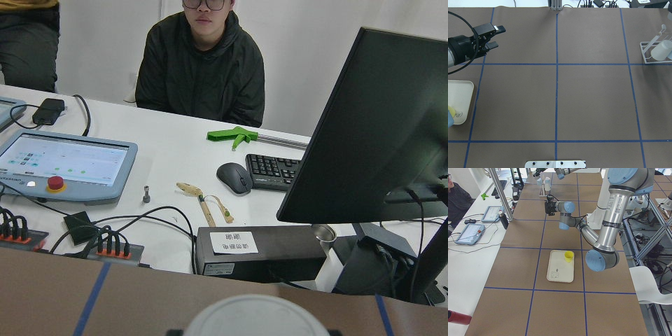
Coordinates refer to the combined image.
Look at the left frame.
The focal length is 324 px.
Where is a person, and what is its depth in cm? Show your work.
Location: (203, 63)
Edges: (145, 47), (263, 66)
Size in the image = sqrt((263 - 145)^2 + (66 - 47)^2) = 120 px
Actual size: about 40.9 cm
Depth = focal length * actual size / size in the image = 324 * 40.9 / 120 = 110.4 cm
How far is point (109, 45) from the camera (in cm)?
214.4
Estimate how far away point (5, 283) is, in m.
0.404
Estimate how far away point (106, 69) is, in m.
2.240
